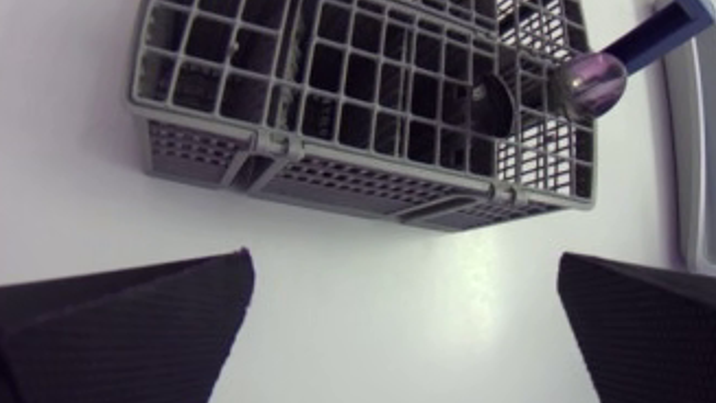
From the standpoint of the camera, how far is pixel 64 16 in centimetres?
25.5

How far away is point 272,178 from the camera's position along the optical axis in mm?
238

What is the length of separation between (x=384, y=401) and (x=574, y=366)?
0.166 metres

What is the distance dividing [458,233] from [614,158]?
0.192 metres

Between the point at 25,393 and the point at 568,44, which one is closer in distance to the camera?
the point at 25,393

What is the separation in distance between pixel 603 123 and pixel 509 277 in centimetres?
18.6

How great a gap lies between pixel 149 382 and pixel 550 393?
34.8 centimetres

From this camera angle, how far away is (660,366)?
66 mm

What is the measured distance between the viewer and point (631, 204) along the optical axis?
0.413m

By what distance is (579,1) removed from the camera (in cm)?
25.0

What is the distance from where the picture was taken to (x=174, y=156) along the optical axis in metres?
0.225

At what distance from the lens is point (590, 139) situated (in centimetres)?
22.9

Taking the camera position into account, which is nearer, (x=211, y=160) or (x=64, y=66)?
(x=211, y=160)

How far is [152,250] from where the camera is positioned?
0.260 m

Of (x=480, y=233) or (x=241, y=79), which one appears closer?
(x=241, y=79)

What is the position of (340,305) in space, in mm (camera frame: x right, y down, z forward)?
(-11, 63, 296)

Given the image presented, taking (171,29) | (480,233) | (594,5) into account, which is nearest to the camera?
(171,29)

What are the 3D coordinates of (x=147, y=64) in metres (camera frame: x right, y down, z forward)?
(-0.076, -0.047, 0.162)

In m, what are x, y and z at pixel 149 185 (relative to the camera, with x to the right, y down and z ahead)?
(-0.118, -0.007, 0.264)

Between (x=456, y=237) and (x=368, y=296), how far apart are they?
7.6cm

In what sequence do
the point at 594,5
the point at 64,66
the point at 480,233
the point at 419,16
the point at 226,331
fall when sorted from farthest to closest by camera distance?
the point at 594,5
the point at 480,233
the point at 64,66
the point at 419,16
the point at 226,331

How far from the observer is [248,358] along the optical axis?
0.269m

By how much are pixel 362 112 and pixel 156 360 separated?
142 mm
